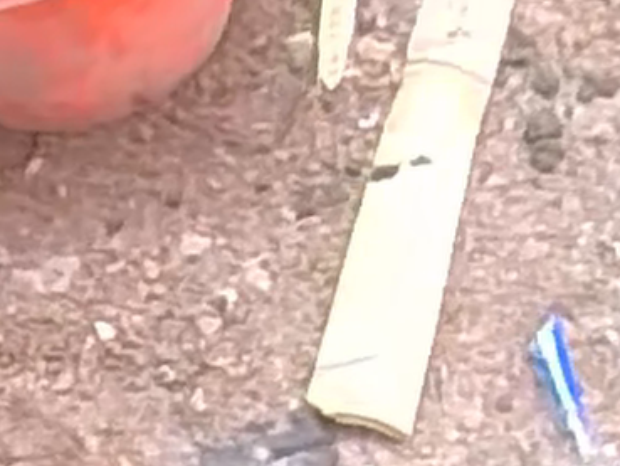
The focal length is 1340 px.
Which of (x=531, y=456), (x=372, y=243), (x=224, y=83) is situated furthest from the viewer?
(x=224, y=83)

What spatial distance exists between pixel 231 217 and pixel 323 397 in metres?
0.105

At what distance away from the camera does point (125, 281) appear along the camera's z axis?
0.559 metres

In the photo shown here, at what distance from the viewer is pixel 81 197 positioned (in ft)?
1.960

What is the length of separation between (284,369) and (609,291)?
0.444ft

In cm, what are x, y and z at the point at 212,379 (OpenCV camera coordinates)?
(-3.9, 5.9, 54.0)

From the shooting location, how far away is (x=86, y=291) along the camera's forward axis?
559mm

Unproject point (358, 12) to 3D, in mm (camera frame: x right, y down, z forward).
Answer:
(23, -105, 644)

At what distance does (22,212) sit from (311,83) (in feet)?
0.467

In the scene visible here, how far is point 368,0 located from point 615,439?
0.821ft

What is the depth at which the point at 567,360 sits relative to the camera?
1.732 ft

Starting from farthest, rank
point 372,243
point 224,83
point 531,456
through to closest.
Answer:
point 224,83 → point 372,243 → point 531,456

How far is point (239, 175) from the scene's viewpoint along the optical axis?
59.5 cm

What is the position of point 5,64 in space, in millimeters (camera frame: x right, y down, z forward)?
(-125, -69, 555)

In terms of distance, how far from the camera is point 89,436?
0.529 m

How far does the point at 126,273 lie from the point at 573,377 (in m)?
0.188

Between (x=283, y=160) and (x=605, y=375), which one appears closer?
(x=605, y=375)

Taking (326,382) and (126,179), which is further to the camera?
(126,179)

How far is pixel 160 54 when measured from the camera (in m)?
0.587

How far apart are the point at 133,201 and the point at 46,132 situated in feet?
0.191

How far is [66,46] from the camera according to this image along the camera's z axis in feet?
1.770

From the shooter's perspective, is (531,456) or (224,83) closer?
(531,456)

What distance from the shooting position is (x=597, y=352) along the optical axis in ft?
1.744
